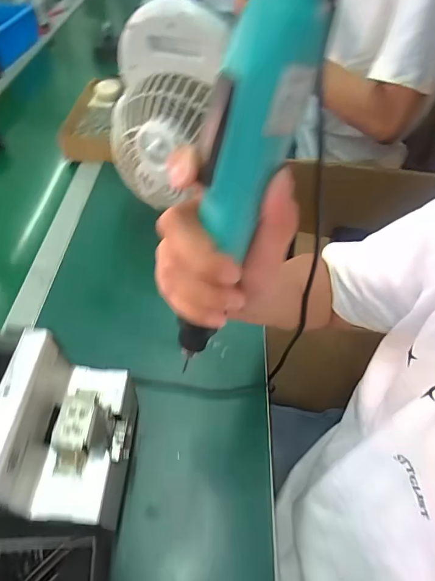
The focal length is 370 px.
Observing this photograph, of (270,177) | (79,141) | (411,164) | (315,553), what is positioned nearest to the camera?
(270,177)

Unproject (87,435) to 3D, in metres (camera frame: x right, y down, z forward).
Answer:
(-0.105, 0.116, 0.302)

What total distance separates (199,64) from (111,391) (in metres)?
0.383

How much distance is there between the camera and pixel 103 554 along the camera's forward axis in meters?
0.320

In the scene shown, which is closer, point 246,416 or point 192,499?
point 192,499

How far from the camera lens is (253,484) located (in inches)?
15.33

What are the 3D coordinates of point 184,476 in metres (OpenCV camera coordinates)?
(-0.033, 0.184, 0.380)

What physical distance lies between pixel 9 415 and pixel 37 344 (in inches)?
2.25

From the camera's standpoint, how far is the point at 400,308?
34.1 cm

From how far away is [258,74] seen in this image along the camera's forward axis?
0.494 feet

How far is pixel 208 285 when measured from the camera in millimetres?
209

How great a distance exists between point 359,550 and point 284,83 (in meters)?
0.387

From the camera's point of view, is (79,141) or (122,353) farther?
(79,141)

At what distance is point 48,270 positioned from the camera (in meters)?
0.536

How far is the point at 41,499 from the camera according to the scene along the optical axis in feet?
0.948

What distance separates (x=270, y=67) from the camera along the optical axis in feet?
0.493

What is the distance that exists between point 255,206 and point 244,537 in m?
0.324

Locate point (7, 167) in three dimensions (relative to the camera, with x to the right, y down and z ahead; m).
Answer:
(-0.441, -0.257, 0.755)

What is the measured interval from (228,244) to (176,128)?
0.995 ft

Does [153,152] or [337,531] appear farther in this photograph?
[153,152]

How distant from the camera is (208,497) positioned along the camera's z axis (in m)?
0.375

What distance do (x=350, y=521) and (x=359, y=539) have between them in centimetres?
1.5

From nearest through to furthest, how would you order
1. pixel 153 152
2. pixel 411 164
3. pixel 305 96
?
pixel 305 96
pixel 153 152
pixel 411 164
